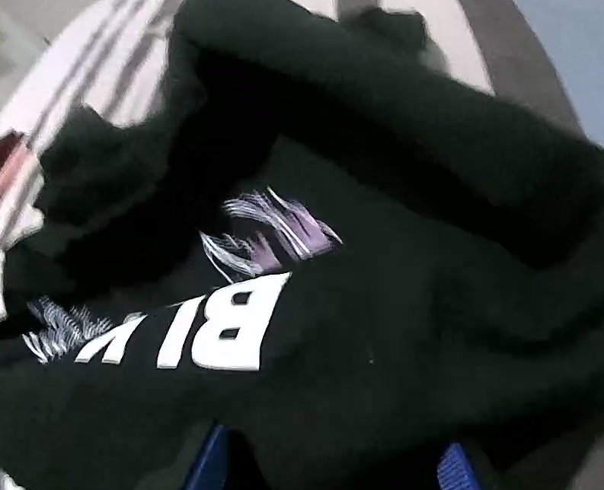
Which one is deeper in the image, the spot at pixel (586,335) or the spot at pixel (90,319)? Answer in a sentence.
The spot at pixel (90,319) is more distant.

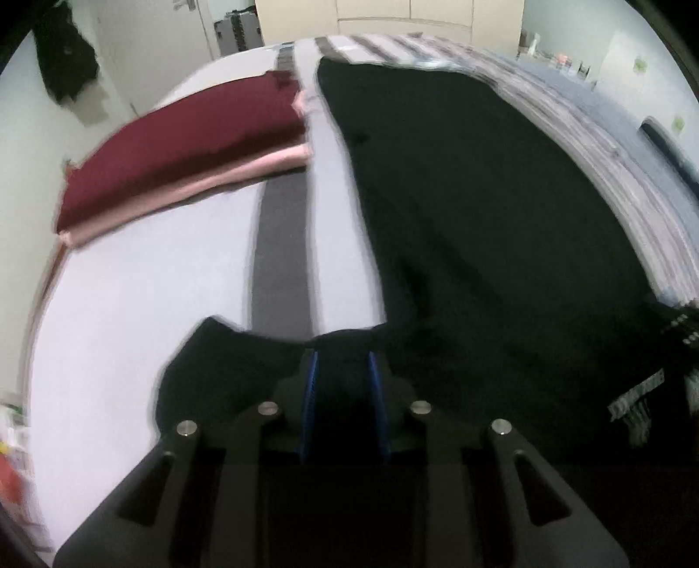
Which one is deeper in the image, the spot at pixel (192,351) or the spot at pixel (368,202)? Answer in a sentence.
The spot at pixel (368,202) is more distant.

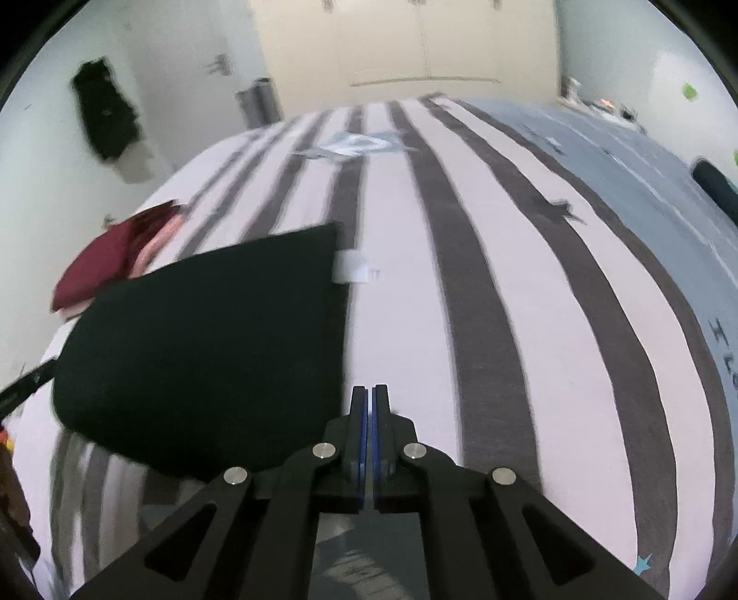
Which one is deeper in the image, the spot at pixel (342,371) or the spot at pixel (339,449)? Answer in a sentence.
The spot at pixel (342,371) is more distant.

